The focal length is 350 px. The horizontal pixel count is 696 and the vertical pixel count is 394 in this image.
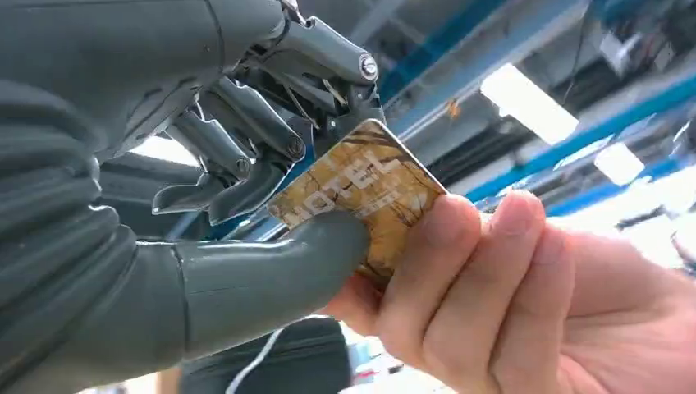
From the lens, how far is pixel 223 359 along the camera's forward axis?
0.45 meters

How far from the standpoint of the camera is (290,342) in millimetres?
485

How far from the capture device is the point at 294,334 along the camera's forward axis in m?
0.49

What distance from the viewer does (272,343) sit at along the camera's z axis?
0.47 metres

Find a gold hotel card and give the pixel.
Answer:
[361, 198]
